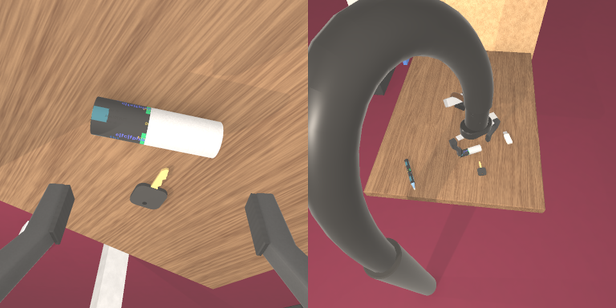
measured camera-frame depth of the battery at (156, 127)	5 inches
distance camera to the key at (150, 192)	8 inches
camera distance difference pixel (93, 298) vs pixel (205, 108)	55 inches
